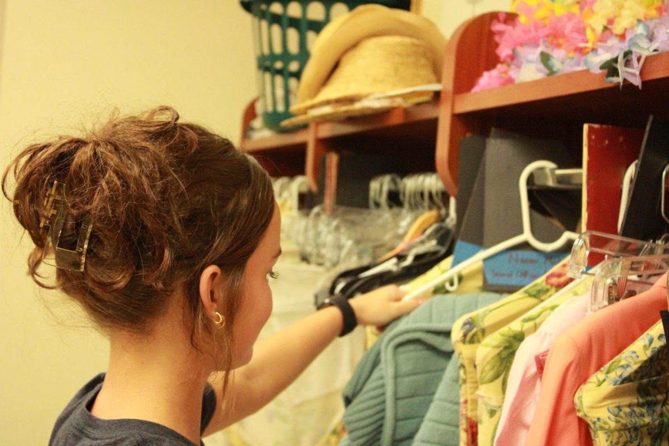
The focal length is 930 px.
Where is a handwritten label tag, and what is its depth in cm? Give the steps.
Position in the image: (518, 267)
Edges: (484, 274), (564, 258)
Apparent size = √((564 − 484)² + (274 − 258)²) = 82 px
Real size ≈ 11.2 cm
Distance = focal length × real size / apparent size = 930 × 11.2 / 82 = 127.0 cm
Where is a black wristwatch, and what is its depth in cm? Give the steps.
Position in the image: (344, 311)
Edges: (330, 295), (353, 328)
Apparent size = √((353 − 330)² + (328 − 295)²) = 40 px
Real size ≈ 5.8 cm
Distance = focal length × real size / apparent size = 930 × 5.8 / 40 = 134.8 cm
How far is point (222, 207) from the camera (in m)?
1.06
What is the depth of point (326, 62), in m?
1.56
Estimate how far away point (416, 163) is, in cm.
180.1
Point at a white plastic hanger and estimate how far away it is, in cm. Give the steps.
Position in the image: (507, 242)
Edges: (402, 299), (556, 166)
Apparent size = √((556 − 402)² + (299 − 166)²) = 203 px
Real size ≈ 27.5 cm
Distance = focal length × real size / apparent size = 930 × 27.5 / 203 = 126.0 cm
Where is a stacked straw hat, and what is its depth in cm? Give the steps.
Position in the image: (368, 64)
Edges: (281, 124), (441, 34)
Apparent size = √((441 − 281)² + (124 − 34)²) = 184 px
Real size ≈ 29.8 cm
Distance = focal length × real size / apparent size = 930 × 29.8 / 184 = 150.6 cm
